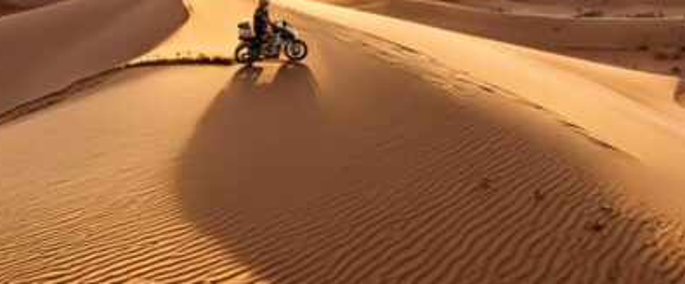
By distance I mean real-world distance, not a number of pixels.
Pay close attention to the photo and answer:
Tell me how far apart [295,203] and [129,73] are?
6.07 meters

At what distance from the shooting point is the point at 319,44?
37.0 feet

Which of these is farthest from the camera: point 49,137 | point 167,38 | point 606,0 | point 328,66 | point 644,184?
point 606,0

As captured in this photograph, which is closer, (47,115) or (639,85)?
(47,115)

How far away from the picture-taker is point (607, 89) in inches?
512

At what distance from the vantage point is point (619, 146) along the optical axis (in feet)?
22.9

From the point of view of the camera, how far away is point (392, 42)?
11925 mm

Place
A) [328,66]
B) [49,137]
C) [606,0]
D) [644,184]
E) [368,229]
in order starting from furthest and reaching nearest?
[606,0] > [328,66] > [49,137] > [644,184] > [368,229]

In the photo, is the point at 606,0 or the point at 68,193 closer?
the point at 68,193

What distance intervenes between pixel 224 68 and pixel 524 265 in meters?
6.61

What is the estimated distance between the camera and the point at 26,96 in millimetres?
11586

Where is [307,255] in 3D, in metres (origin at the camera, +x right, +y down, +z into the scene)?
(-0.23, 0.76, 4.47)

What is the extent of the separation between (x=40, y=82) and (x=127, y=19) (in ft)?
17.0

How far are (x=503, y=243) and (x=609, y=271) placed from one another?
2.32 ft

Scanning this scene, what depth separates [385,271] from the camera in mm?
4270

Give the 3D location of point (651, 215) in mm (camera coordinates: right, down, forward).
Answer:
(2324, 555, 4991)

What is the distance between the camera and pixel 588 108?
9.02 metres

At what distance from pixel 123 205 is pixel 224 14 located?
12.8 m

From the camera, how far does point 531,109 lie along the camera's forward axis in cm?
758

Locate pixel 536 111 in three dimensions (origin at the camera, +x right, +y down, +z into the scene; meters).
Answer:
(2.18, -0.34, 7.54)

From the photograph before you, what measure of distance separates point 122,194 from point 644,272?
394cm

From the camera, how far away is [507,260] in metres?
4.36

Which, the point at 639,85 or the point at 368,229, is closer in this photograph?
the point at 368,229
